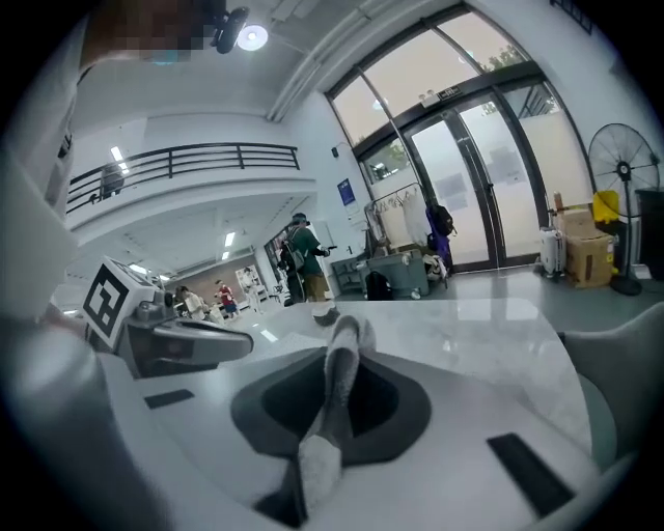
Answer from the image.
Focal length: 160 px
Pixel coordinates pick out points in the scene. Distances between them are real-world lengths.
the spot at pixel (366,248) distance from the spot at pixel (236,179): 2.5 metres
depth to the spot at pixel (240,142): 2.3 metres
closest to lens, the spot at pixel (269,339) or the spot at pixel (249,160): The spot at pixel (269,339)
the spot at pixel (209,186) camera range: 1.9 metres
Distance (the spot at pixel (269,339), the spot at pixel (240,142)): 3.7 metres
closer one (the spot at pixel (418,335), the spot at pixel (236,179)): The spot at pixel (418,335)
